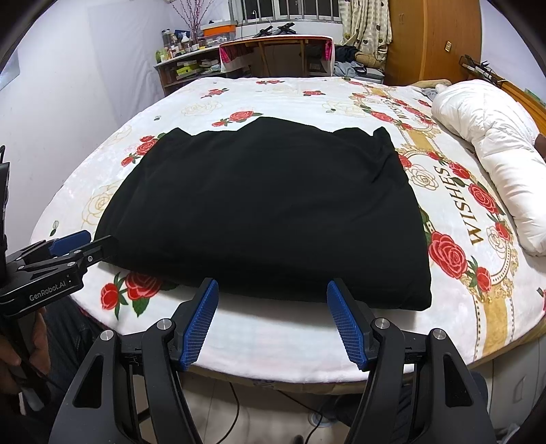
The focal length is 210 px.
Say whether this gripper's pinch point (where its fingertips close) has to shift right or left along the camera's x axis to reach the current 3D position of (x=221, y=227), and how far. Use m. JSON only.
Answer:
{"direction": "left", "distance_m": 0.055}

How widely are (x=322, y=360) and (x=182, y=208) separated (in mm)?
250

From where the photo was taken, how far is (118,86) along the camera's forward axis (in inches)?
39.22

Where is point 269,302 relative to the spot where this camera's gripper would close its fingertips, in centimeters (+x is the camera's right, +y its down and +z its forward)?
(-0.4, 5.5, 12.4)

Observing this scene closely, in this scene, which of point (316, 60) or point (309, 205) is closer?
point (309, 205)

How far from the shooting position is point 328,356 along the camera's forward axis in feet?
0.67

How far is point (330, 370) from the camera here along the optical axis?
196 millimetres

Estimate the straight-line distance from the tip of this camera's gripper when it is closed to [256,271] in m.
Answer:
0.07

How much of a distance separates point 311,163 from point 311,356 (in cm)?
24.1

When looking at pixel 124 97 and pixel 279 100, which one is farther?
pixel 124 97

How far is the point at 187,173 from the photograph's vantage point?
29.0 centimetres

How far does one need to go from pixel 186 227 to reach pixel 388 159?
0.31 m

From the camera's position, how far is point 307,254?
198mm

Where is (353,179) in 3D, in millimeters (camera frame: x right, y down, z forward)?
(107, -64, 255)

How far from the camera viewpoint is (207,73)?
4.763 ft

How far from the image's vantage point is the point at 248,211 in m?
0.23

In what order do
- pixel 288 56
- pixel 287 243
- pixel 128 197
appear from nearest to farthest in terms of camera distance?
pixel 287 243
pixel 128 197
pixel 288 56

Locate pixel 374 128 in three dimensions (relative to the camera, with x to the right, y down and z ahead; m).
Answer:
(0.325, -0.318, 0.552)

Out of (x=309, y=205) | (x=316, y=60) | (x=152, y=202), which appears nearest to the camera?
(x=309, y=205)

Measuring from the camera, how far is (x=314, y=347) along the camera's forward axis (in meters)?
0.21

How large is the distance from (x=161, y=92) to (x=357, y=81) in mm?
1724

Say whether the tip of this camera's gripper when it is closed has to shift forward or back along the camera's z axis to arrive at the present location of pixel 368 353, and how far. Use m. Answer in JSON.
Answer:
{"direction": "back", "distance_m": 0.069}

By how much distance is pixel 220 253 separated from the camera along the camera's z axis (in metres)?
0.21

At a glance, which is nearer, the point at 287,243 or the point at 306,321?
the point at 287,243

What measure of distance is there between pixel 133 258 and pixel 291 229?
0.21m

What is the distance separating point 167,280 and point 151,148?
303mm

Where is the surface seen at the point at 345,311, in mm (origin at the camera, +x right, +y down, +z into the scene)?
(33, 37, 84)
